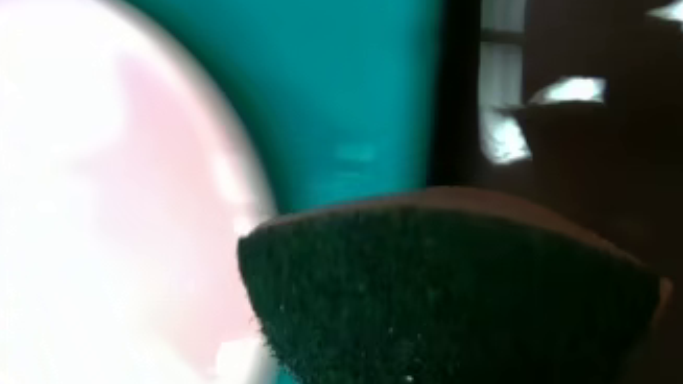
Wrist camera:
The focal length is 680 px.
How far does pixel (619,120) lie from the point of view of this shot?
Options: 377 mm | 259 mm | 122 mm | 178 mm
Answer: 178 mm
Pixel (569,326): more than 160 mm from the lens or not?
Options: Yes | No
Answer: No
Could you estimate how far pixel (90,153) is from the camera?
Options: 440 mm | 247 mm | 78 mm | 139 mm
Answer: 247 mm
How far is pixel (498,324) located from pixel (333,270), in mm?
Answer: 21 mm.
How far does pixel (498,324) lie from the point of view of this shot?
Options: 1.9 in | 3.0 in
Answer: 3.0 in
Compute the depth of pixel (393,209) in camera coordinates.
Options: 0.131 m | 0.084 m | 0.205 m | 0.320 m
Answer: 0.084 m
